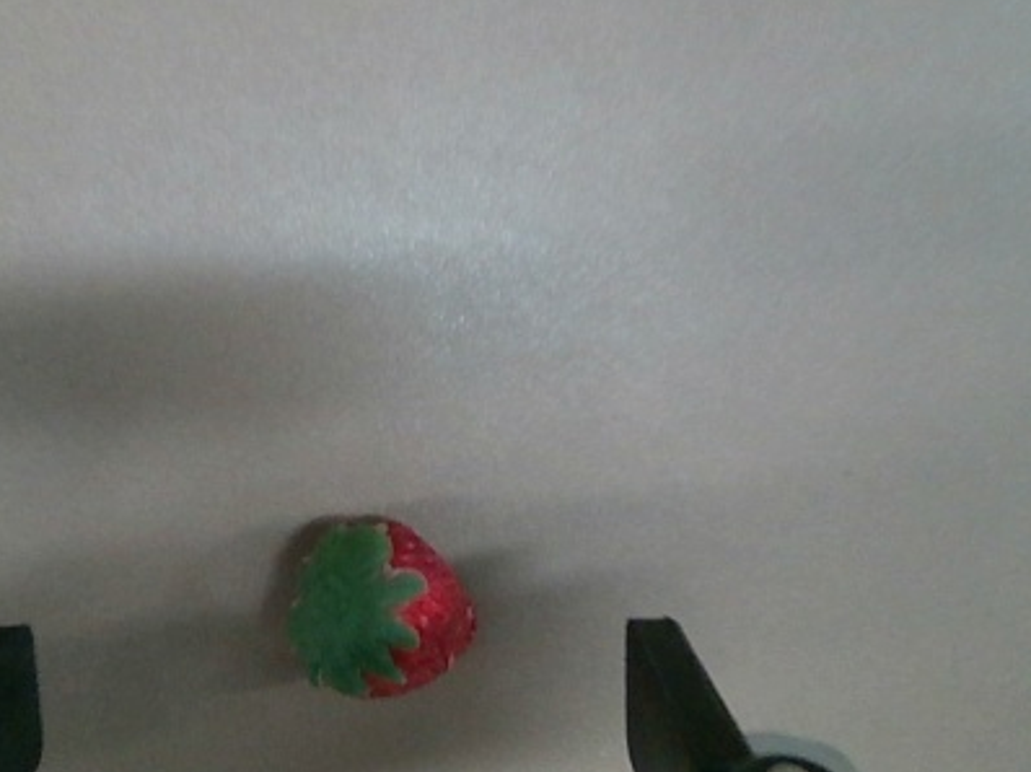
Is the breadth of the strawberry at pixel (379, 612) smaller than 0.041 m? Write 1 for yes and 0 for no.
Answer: 1
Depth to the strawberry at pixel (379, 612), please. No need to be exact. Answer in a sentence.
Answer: Relative to the camera, the strawberry at pixel (379, 612) sits at a depth of 0.18 m.
